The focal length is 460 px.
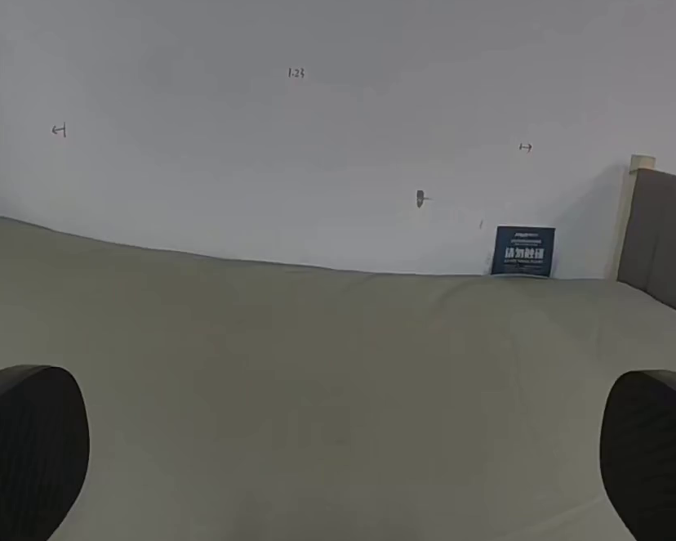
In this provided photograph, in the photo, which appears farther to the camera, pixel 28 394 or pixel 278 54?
pixel 278 54

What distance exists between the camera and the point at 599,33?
1001 mm

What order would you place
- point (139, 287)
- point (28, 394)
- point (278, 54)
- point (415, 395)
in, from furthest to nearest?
1. point (278, 54)
2. point (139, 287)
3. point (415, 395)
4. point (28, 394)

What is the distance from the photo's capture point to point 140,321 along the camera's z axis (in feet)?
2.489

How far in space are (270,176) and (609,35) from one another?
0.996 m

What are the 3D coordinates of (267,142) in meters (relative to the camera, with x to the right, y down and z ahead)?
(-0.173, -0.305, 1.084)

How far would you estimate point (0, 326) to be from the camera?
2.089 feet

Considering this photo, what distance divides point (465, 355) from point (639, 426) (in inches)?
28.20

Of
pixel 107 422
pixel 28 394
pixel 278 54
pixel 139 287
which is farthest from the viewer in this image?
pixel 278 54

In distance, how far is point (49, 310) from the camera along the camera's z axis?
72.3 centimetres

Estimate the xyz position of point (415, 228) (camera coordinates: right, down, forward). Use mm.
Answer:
(196, -104, 1170)

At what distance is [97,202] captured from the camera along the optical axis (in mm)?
1127

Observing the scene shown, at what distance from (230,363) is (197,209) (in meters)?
0.567

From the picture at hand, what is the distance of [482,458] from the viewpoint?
0.533 metres

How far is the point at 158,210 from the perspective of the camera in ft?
3.726

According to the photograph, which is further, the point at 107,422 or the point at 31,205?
the point at 31,205

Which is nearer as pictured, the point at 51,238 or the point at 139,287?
the point at 139,287

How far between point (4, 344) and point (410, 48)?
3.415ft

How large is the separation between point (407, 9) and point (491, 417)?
90.9cm

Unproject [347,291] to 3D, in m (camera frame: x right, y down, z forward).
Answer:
(0.020, 0.045, 0.994)

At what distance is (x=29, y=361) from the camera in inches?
22.75

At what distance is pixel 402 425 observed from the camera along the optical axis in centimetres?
59.3

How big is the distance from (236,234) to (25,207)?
0.634 meters
